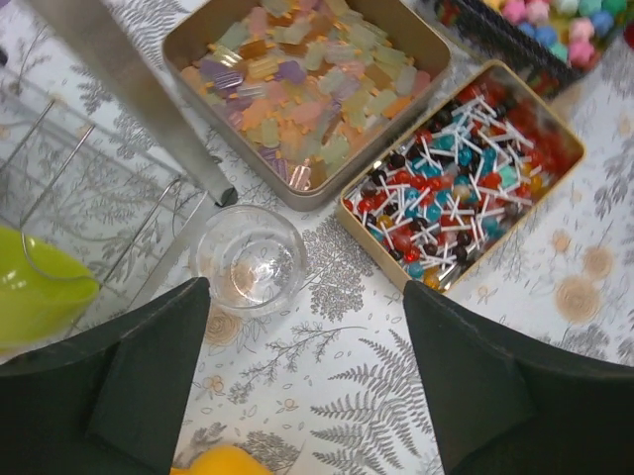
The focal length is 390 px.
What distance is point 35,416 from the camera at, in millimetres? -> The depth is 56 mm.
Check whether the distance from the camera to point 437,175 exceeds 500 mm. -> No.
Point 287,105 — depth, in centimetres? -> The camera is 36 cm from point 287,105.
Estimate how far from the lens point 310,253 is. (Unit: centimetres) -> 35 cm from the camera.
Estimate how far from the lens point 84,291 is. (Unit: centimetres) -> I'd estimate 29 cm.
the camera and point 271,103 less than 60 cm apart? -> Yes.
